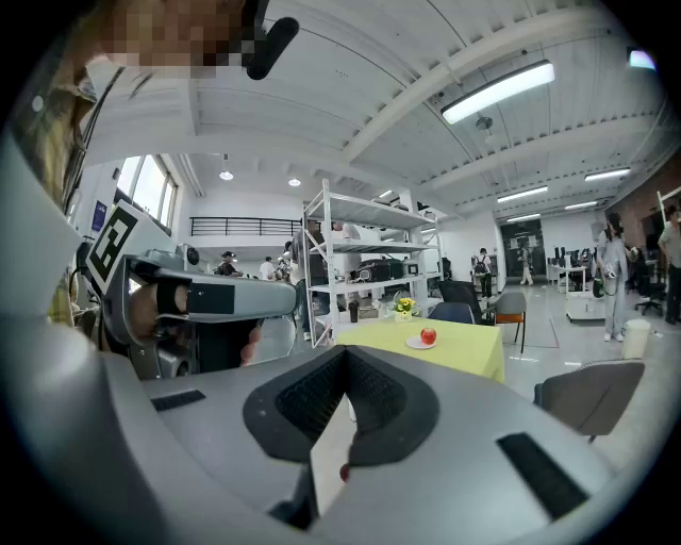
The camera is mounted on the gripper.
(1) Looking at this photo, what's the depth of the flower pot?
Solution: It's roughly 1.08 m from the lens.
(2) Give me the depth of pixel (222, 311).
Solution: About 0.09 m.
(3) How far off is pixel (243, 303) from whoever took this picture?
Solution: Estimated at 0.10 m.
